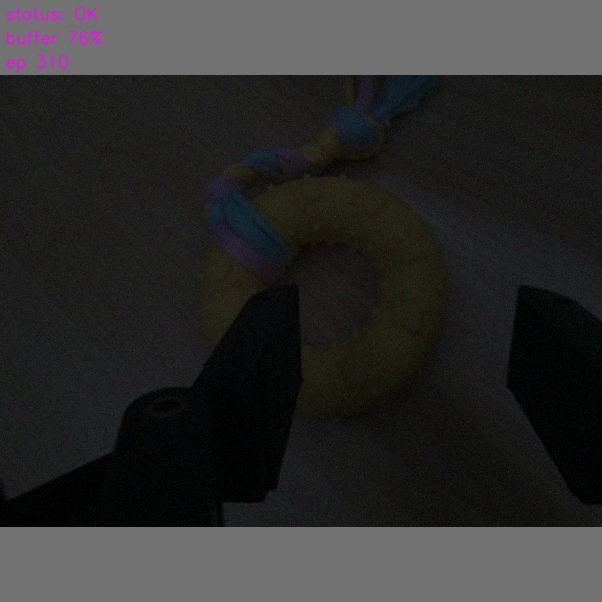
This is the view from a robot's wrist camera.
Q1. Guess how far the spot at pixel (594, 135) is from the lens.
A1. Somewhere near 14.1cm.

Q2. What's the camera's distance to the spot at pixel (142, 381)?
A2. Approximately 15.1cm.

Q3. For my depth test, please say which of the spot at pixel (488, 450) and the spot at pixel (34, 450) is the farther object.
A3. The spot at pixel (34, 450) is further away.

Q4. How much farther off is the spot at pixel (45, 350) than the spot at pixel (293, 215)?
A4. Looks like 2.7cm.

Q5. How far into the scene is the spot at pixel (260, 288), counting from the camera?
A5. About 13.1cm.

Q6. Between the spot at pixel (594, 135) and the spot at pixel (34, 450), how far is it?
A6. Straight line: 19.6cm.

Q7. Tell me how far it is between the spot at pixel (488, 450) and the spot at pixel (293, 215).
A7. I'd say 8.2cm.

